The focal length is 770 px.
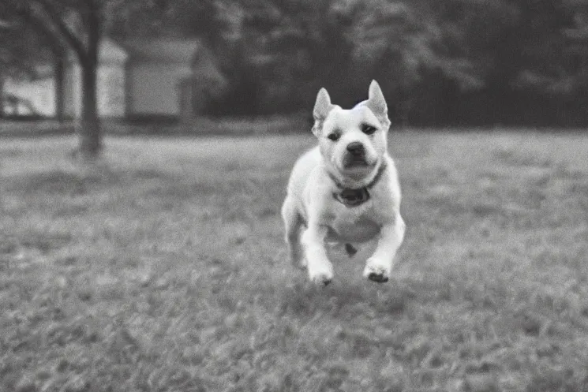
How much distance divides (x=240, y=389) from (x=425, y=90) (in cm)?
3649

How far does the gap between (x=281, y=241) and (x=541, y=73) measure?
32607 millimetres

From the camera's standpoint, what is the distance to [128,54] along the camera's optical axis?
40.6 metres

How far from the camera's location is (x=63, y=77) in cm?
3927

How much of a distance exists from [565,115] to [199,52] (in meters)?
19.7

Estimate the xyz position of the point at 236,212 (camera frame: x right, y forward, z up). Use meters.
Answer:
(-0.81, 10.91, -0.23)

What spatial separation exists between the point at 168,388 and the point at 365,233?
149 centimetres

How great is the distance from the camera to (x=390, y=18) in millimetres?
35029

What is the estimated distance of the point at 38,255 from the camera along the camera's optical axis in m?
8.33

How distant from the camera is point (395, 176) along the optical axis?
454cm

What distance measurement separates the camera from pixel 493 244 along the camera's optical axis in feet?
28.1

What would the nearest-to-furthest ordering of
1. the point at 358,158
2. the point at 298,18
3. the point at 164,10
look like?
the point at 358,158, the point at 164,10, the point at 298,18

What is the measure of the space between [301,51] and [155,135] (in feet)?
28.8

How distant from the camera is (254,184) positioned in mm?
13851

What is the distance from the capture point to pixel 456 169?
1490 centimetres

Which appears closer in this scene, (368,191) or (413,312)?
(368,191)

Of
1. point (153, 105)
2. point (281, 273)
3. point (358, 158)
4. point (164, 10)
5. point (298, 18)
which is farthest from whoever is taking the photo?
point (153, 105)

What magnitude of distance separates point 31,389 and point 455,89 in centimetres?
3777

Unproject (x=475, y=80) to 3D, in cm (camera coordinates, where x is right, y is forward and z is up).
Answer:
(866, 3691, 550)

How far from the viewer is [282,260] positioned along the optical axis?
25.3ft

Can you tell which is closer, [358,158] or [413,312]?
[358,158]

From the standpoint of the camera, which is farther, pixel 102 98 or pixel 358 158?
pixel 102 98

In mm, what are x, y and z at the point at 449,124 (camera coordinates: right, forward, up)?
(7937, 39502, 3666)
